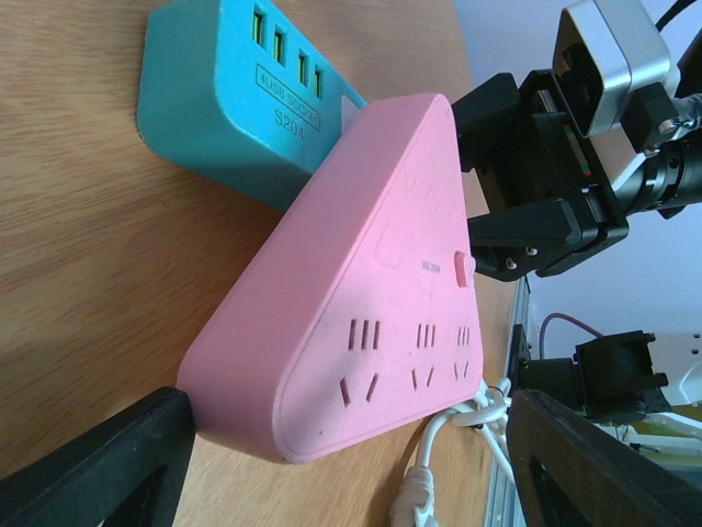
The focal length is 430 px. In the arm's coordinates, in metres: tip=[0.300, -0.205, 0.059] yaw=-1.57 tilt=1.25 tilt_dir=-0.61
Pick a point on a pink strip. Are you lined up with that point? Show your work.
Pink strip: pixel (362, 296)
Spot straight below the gripper: (337, 412)
Error right in the picture ≈ 0.001 m
Error up in the picture ≈ 0.027 m
Picture right, in the arm's axes = (cos(yaw), sin(yaw)) = (cos(-1.57), sin(-1.57)) = (0.001, -1.000)
Picture up, in the arm's axes = (-sin(yaw), cos(yaw)) = (1.000, 0.001)
Move = error right × picture right + error up × picture up = 0.001 × (0.001, -1.000) + 0.027 × (1.000, 0.001) = (0.027, -0.001) m
Target = tip + move = (0.300, -0.205) + (0.027, -0.001) = (0.327, -0.206) m
Distance to move = √(0.027² + (-0.001)²) = 0.027 m
Lined up (within 0.02 m)? 0.027 ≥ 0.02, so no
